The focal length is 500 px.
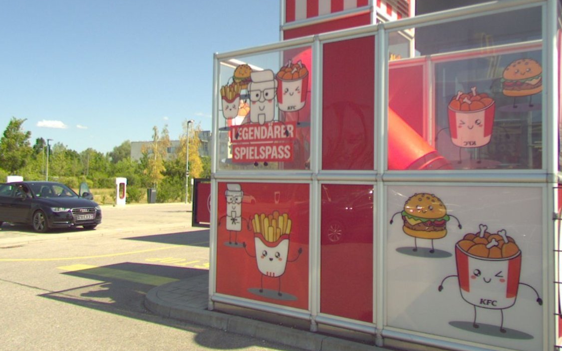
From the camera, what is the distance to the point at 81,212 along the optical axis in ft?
45.4

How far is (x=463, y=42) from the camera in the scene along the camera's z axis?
4.15 metres

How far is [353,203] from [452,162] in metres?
0.85

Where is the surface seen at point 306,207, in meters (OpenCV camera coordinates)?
(0.22, 0.28, 4.43)

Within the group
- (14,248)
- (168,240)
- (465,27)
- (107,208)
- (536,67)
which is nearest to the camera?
(465,27)

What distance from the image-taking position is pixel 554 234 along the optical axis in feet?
10.9

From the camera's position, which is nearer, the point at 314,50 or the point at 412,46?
the point at 412,46

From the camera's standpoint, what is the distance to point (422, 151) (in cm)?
403

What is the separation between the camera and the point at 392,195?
13.0ft

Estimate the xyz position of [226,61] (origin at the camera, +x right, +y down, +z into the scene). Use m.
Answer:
(-0.57, -1.16, 5.17)

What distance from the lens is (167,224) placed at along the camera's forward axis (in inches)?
664

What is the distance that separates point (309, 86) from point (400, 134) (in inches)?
35.9

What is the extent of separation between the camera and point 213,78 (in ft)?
16.2

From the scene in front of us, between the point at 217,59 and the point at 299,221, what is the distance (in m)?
1.82

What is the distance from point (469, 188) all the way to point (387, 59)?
1.15 metres

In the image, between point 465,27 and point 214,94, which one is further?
point 214,94

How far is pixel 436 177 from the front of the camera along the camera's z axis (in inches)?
148

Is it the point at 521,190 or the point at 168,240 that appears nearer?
the point at 521,190

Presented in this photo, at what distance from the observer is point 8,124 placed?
34552 millimetres

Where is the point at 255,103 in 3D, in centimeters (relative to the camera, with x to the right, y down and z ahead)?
(-28, -78, 551)

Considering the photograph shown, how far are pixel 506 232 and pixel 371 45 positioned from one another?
5.72ft

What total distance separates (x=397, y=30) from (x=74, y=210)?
11.9 meters

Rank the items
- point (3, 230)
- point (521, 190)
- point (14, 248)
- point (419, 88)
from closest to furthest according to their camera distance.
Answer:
point (521, 190), point (419, 88), point (14, 248), point (3, 230)
